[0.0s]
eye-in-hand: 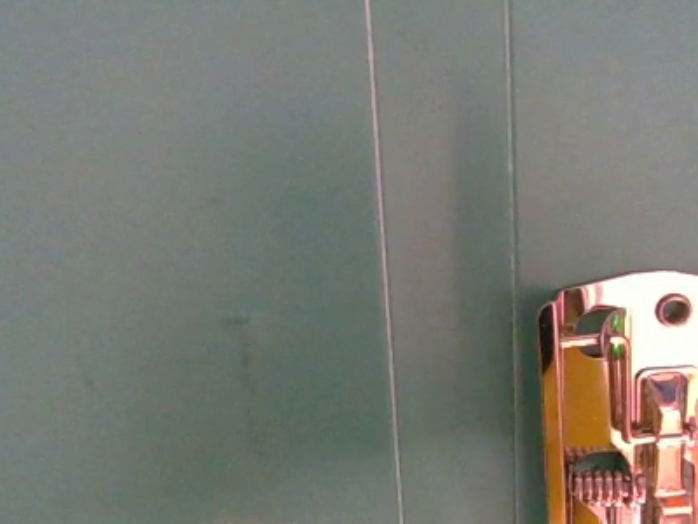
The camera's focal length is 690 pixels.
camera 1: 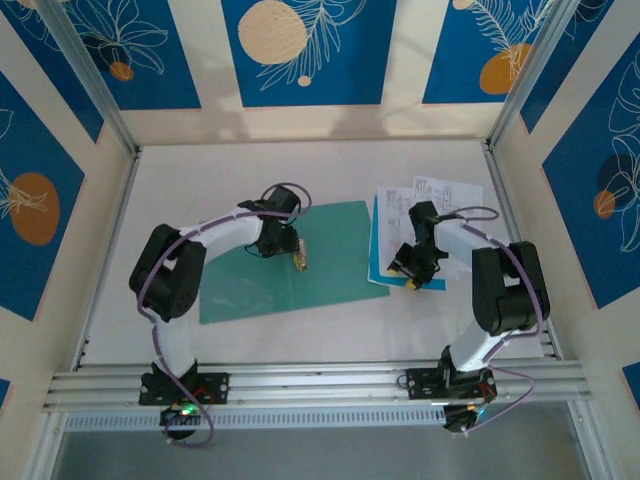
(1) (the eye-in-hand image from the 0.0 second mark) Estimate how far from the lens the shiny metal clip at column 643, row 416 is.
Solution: 110 millimetres
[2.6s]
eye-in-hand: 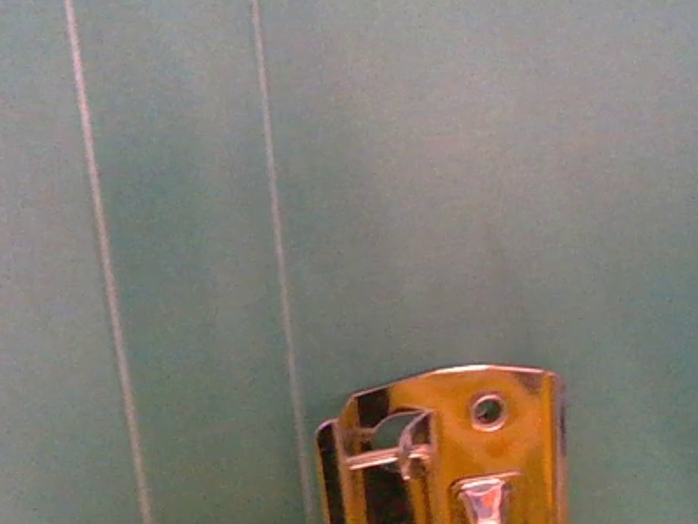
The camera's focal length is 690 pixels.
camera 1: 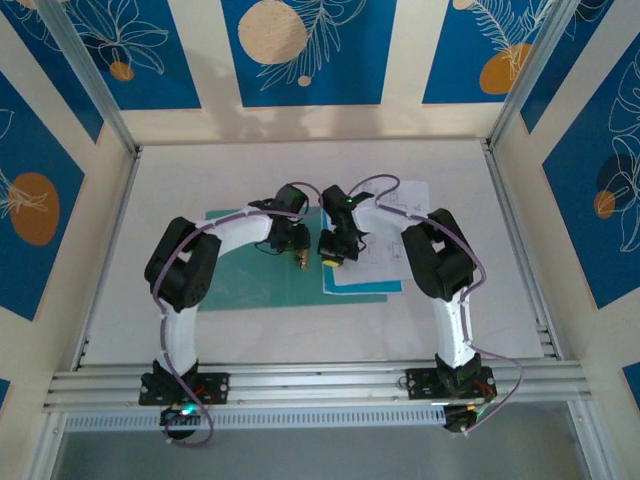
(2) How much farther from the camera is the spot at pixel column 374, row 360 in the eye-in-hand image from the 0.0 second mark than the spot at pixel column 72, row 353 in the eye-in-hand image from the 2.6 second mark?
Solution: 20 millimetres
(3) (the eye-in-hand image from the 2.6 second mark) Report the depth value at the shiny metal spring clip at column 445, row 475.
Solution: 96 millimetres
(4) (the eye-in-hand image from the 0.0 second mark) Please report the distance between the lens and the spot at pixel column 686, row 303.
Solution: 109 millimetres
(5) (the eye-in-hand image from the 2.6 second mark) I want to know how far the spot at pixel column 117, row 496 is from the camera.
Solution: 92 millimetres
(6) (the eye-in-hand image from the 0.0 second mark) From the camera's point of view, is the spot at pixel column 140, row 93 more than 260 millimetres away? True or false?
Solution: False
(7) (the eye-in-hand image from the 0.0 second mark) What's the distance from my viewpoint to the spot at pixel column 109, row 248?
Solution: 105 millimetres
